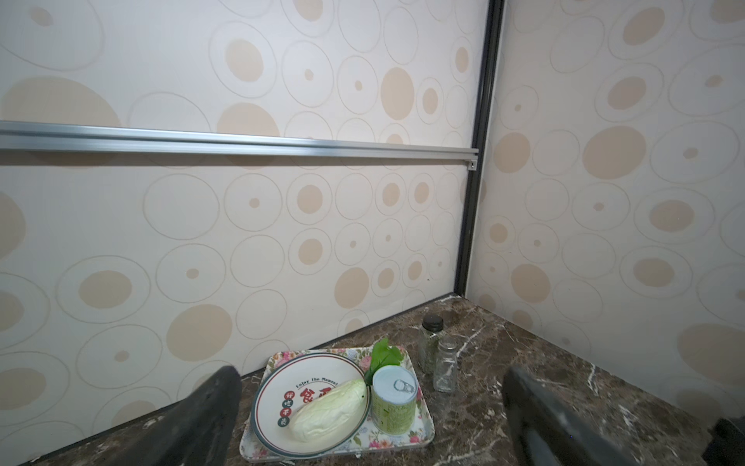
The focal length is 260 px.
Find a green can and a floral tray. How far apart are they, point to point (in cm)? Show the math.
Green can: at (394, 382), depth ≈ 43.5 cm
Floral tray: at (368, 440), depth ≈ 40.4 cm
Difference across the image ≈ 8.1 cm
Depth difference = 43.5 - 40.4 = 3.1 cm
Distance = √(difference across the image² + depth difference²) = √(8.1² + 3.1²) = 8.7 cm
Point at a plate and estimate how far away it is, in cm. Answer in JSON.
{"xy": [311, 374], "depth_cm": 51.0}
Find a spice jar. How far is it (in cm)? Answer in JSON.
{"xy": [430, 331], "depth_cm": 51.8}
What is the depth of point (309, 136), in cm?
52.4
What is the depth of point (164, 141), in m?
0.379
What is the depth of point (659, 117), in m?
0.508
